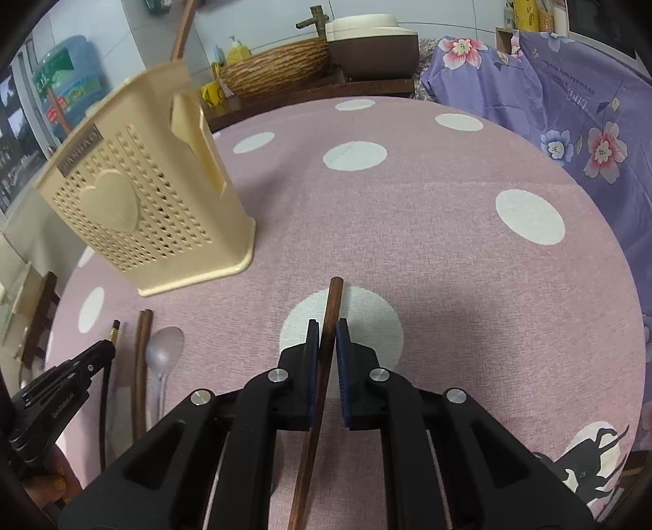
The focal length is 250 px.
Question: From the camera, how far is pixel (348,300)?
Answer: Around 152 millimeters.

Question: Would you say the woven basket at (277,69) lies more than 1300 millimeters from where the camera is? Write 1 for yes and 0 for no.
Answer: 0

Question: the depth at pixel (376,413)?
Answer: Around 62 millimeters.

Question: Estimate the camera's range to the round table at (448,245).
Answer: Around 160 millimeters.

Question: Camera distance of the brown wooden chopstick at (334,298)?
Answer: Around 146 millimeters.

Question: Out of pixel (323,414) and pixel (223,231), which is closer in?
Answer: Pixel (323,414).

